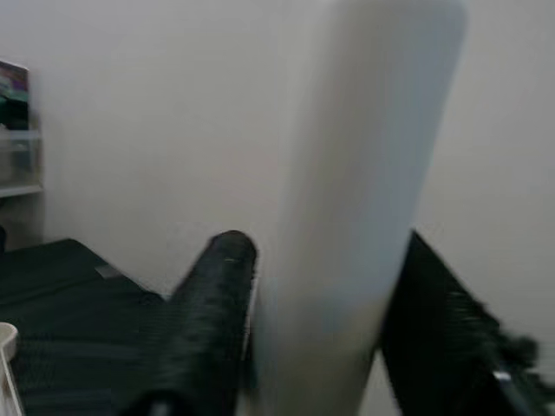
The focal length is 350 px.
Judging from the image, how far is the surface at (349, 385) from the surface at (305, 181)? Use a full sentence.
The surface at (305, 181) lies at a distance from the surface at (349, 385) of about 4.4 cm.
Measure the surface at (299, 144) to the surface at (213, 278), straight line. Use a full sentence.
The surface at (213, 278) lies at a distance from the surface at (299, 144) of about 2.9 cm.
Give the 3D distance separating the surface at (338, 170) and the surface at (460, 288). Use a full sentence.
The straight-line distance between the surface at (338, 170) and the surface at (460, 288) is 3.3 cm.
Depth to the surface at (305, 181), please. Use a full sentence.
Along the camera's viewing axis, the surface at (305, 181) is 6.3 cm out.
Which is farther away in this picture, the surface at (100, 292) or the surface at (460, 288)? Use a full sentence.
When the surface at (100, 292) and the surface at (460, 288) are compared by camera distance, the farther is the surface at (100, 292).
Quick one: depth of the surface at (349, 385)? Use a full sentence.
The range from the camera to the surface at (349, 385) is 7.2 cm.
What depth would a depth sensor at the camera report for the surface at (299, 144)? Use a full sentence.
In this image, the depth of the surface at (299, 144) is roughly 6.3 cm.
